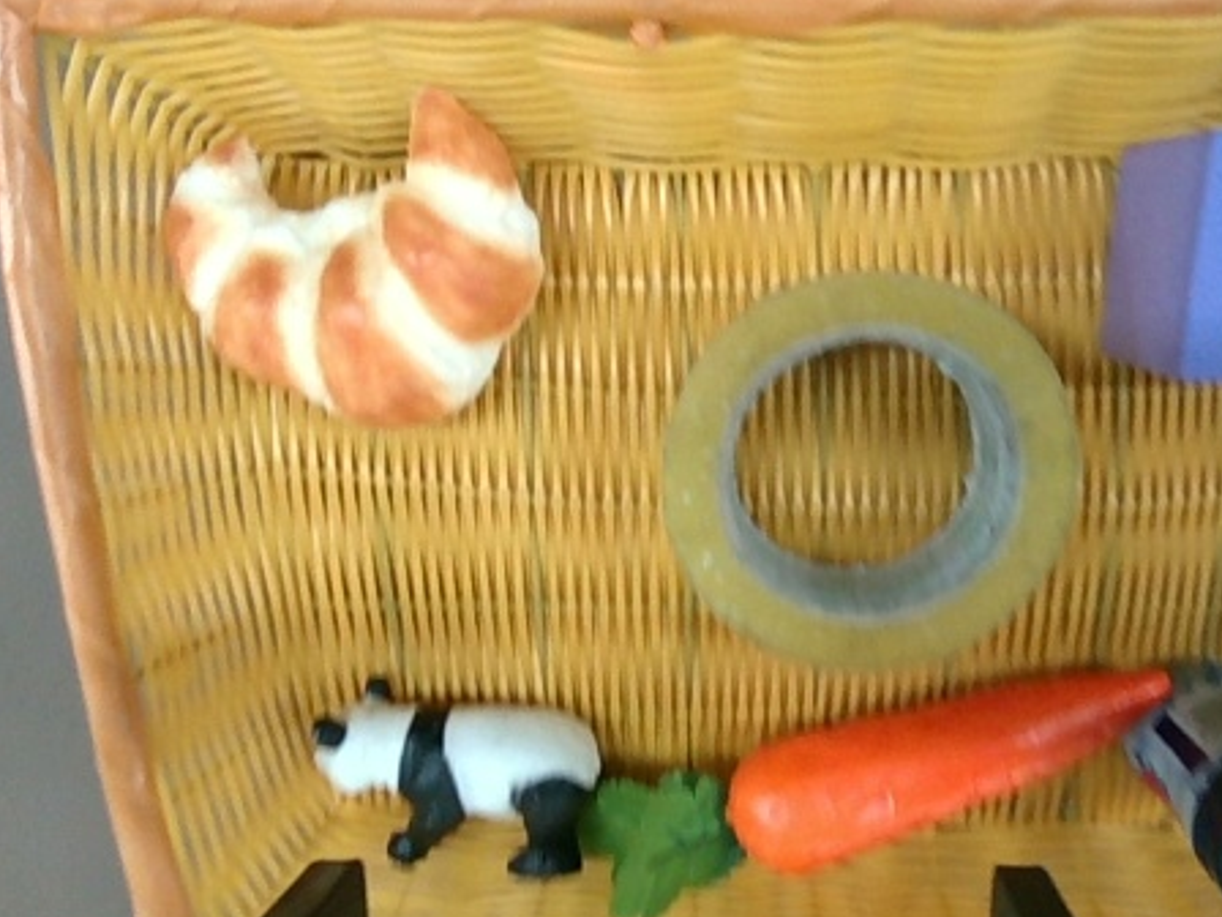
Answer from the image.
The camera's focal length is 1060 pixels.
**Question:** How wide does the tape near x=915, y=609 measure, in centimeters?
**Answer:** 11.2cm.

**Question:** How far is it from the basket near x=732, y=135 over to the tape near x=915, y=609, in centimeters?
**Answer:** 14.5cm.

